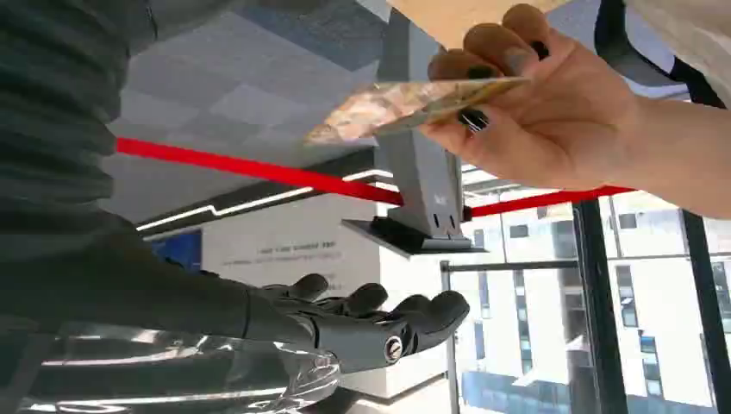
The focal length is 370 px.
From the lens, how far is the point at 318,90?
7.408 feet

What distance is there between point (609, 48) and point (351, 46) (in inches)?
54.91

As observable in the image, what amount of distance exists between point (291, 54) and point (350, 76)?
37.8 centimetres

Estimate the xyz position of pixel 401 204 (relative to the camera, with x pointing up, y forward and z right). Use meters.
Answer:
(0.017, 1.232, 0.116)

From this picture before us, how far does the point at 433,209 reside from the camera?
1209mm

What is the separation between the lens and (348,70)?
2.067m

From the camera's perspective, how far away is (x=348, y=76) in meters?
2.132

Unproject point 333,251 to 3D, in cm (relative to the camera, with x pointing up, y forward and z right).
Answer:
(-35.9, 323.1, -28.4)

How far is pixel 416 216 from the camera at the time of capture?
118.4cm

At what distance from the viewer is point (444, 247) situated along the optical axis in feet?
3.846

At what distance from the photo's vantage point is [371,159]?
3.250 metres

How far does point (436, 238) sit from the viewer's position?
3.798 ft

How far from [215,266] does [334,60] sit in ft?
10.327

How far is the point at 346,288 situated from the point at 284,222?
1017 mm

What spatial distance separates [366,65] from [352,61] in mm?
90

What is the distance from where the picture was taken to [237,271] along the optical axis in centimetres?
402.2

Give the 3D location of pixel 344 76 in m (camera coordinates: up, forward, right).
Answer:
(0.763, 2.129, -0.124)
